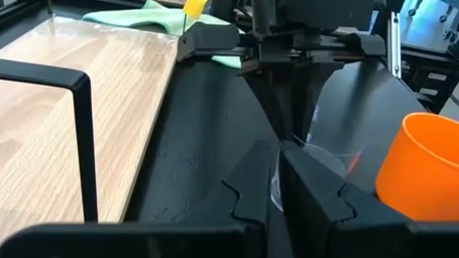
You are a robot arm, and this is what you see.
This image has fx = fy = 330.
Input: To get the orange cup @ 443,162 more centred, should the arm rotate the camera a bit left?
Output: no
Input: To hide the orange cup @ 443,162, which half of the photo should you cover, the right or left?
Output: right
